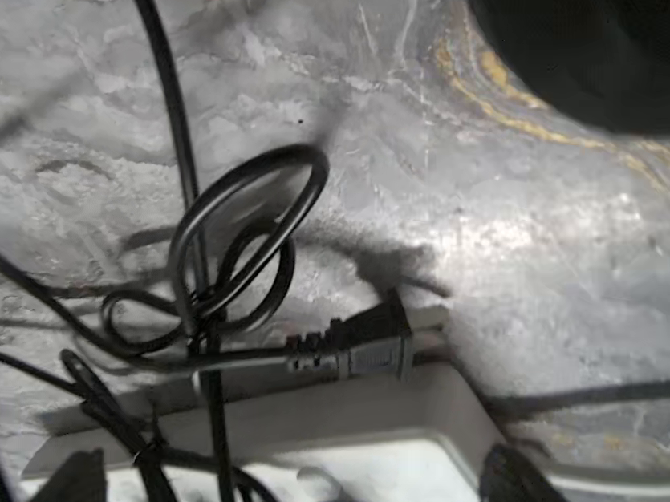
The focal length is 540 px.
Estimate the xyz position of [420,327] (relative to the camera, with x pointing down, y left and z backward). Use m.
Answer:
(0.023, -0.029, -0.193)

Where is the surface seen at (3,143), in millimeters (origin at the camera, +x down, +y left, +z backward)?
(-41, 136, -208)

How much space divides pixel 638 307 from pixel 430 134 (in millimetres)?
75

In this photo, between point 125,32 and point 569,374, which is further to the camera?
point 569,374

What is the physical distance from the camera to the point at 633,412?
18.6cm

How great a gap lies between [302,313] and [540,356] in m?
0.083

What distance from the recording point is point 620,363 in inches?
6.90

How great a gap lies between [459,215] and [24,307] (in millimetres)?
233

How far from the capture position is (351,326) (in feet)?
0.578

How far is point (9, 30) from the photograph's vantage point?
17.2 cm

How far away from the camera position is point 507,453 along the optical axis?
95 millimetres

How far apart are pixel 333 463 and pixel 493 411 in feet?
0.197

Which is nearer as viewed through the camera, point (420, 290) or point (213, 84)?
point (213, 84)

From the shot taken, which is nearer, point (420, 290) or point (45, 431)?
point (420, 290)

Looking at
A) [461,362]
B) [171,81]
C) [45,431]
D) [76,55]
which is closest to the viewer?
[171,81]

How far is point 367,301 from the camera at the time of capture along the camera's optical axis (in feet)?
0.637

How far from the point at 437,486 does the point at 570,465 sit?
55mm

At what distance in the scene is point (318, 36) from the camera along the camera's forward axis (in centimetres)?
14.1

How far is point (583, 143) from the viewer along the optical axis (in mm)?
137

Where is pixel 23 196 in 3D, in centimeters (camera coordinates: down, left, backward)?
(-2.2, 13.5, -22.3)

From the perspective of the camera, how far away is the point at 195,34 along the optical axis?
0.496 ft

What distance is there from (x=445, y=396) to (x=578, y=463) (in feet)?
0.199

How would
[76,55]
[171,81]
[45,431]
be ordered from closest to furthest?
[171,81] → [76,55] → [45,431]
